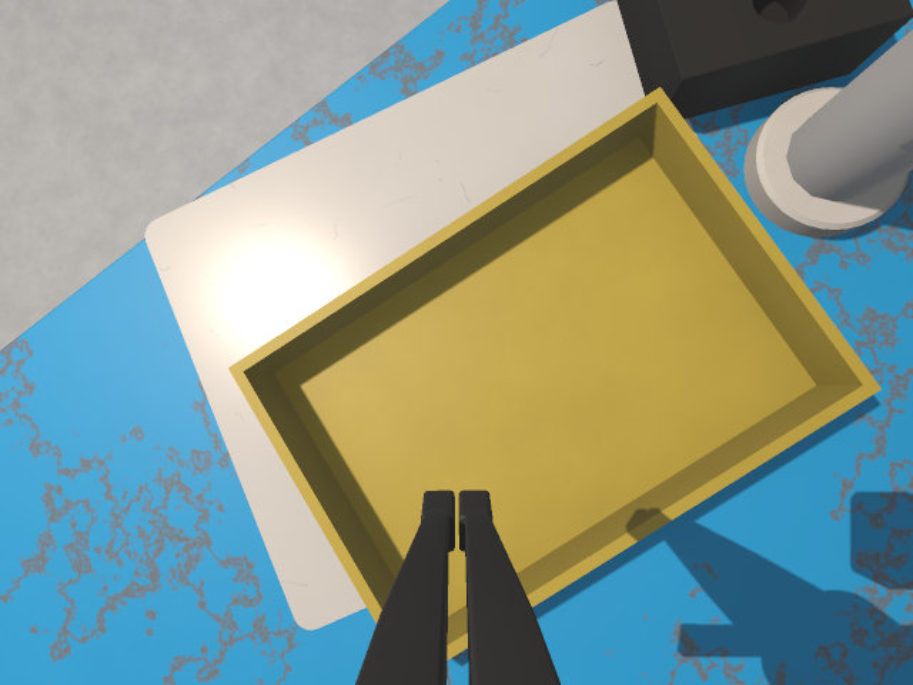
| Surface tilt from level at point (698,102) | 90 degrees |
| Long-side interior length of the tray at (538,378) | 0.29 metres |
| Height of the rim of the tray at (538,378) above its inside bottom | 0.04 metres |
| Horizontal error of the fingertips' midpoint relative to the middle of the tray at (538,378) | 0.05 metres |
